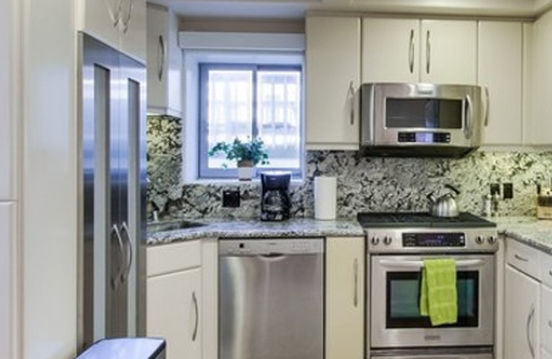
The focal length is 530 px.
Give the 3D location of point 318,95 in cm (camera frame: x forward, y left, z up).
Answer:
(330, -27, 52)

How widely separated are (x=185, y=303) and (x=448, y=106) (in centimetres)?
187

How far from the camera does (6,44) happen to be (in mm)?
1643

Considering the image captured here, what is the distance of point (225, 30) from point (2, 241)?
2270 millimetres

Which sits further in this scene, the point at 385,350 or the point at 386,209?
the point at 386,209

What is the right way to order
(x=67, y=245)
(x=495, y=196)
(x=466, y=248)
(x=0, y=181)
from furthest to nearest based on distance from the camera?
1. (x=495, y=196)
2. (x=466, y=248)
3. (x=67, y=245)
4. (x=0, y=181)

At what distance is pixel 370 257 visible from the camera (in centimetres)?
300

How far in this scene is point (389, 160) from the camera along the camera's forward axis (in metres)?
3.56

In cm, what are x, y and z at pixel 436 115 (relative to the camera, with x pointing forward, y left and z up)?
(313, -98, 39)

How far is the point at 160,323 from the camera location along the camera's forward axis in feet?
9.56

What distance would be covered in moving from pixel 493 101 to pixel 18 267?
8.89 ft

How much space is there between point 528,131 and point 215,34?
212cm

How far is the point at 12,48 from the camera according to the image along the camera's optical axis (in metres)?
1.65

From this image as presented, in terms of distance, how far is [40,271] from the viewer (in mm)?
1803

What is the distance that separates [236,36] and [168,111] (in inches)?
27.3

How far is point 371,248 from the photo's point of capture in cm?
298

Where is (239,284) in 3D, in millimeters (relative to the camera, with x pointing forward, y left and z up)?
(3073, 186, -574)

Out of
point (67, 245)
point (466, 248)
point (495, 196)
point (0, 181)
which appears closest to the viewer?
point (0, 181)

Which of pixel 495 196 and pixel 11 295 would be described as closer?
pixel 11 295

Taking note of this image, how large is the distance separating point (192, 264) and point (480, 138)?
1862 millimetres

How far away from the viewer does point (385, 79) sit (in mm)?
3251

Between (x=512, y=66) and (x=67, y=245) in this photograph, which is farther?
(x=512, y=66)

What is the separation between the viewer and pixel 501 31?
3186mm
